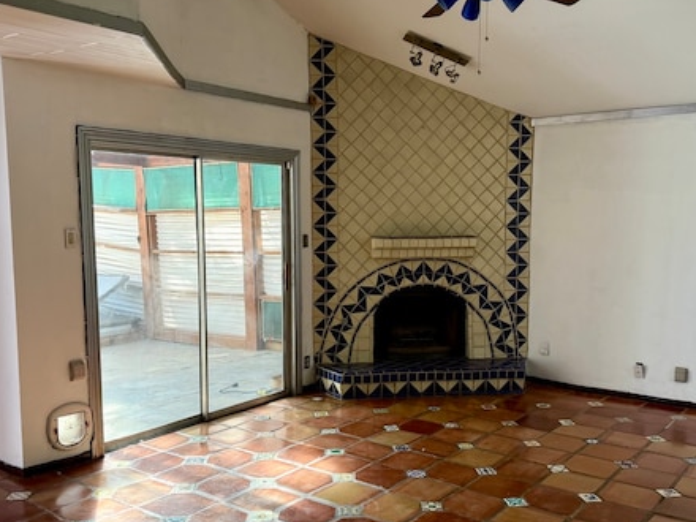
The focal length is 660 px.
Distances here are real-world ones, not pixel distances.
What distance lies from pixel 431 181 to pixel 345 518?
320 centimetres

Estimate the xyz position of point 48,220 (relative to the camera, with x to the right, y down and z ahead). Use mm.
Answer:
(-1686, -225, 3767)

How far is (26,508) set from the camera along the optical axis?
10.9 ft

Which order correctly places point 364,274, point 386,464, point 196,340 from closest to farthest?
point 386,464 → point 196,340 → point 364,274

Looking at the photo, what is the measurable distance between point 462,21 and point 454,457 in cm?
277

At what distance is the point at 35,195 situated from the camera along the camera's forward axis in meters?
3.71

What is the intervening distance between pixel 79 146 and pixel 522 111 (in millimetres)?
3506

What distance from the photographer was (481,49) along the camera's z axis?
4649 mm

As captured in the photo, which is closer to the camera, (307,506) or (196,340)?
(307,506)

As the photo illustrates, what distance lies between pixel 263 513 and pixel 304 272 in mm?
2403

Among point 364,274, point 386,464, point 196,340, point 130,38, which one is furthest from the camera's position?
point 364,274

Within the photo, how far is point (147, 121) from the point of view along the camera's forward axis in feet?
13.8

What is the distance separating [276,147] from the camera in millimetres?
5041

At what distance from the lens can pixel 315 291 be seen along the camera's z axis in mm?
5441

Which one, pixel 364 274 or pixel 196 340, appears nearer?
pixel 196 340

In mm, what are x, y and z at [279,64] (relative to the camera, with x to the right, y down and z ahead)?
(-521, -1498, 5071)

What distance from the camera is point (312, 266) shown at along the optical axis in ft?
17.8

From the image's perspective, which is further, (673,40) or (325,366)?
(325,366)

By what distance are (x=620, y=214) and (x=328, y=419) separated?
2.82 meters

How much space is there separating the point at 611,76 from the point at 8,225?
3978 millimetres

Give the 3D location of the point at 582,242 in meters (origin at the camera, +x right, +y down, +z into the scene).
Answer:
(1.96, -0.15, 5.42)

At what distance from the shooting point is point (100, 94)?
3956 mm

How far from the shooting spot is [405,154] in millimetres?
5542
